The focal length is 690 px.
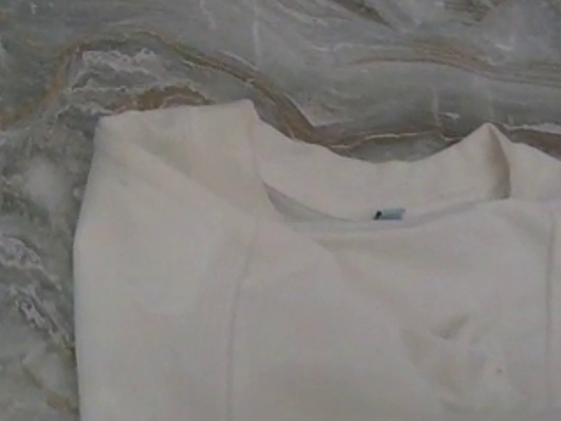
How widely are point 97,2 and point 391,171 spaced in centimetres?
16.4

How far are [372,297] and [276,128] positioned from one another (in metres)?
0.09

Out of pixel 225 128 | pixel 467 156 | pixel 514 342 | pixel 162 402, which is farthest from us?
pixel 467 156

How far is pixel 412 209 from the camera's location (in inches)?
14.08

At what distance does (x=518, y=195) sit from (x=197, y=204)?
18.8 cm

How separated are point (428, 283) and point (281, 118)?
4.35 inches

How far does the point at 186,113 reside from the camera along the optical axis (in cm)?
32.5

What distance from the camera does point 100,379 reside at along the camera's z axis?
0.27 metres

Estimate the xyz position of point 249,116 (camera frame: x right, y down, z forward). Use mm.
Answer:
(-15, -44, 338)

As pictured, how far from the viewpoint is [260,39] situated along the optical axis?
1.172 ft

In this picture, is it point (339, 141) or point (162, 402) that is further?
point (339, 141)

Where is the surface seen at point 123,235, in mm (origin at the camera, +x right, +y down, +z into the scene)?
(-66, 11, 293)

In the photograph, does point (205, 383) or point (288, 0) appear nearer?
point (205, 383)

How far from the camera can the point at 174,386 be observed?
0.28 meters

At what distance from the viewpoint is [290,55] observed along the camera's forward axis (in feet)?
1.18

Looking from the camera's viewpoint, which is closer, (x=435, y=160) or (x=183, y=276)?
(x=183, y=276)

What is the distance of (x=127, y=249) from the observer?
29.2 cm

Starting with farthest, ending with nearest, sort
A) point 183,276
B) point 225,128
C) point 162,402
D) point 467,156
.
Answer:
1. point 467,156
2. point 225,128
3. point 183,276
4. point 162,402

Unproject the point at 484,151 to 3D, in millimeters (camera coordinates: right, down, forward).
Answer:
(115, -33, 390)

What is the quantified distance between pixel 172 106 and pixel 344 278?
0.372 feet

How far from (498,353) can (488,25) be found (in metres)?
0.20

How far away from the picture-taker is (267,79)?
1.148 feet

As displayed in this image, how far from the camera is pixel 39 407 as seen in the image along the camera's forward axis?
0.26m
